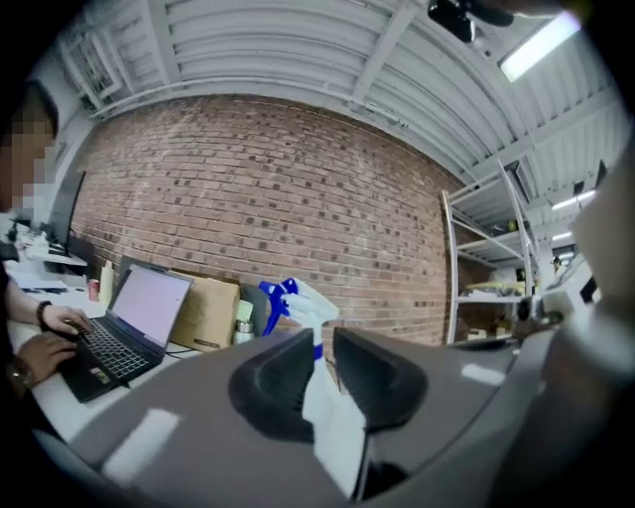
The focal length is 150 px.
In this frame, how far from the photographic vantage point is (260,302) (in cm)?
54.3

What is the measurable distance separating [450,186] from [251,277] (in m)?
2.116

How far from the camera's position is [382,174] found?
39.00 inches

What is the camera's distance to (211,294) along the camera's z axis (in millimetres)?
428

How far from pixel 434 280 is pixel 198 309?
1.379m

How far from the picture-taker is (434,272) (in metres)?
0.970

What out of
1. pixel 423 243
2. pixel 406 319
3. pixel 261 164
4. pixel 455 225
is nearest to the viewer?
pixel 261 164

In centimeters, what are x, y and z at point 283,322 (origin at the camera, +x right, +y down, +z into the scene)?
(-17.0, 33.1, 66.9)

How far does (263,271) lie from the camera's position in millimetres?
686

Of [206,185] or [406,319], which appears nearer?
[206,185]

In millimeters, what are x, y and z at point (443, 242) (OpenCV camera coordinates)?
(1053, -96, 1057)

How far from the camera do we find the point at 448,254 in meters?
1.058

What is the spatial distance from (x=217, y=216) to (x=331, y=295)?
71.1 centimetres

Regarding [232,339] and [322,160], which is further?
[322,160]

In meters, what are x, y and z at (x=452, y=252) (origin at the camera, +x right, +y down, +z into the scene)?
(1.085, -0.011, 0.975)

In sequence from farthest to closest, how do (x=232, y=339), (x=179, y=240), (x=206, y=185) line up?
(x=206, y=185) → (x=179, y=240) → (x=232, y=339)

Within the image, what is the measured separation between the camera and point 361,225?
863 millimetres

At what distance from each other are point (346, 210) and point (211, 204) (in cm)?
74.8

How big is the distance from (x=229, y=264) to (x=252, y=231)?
19.4 cm

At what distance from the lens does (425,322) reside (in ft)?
2.879

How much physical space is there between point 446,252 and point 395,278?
0.668 metres

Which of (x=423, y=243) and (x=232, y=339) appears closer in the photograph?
(x=232, y=339)

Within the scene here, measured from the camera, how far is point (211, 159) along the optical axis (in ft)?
2.275
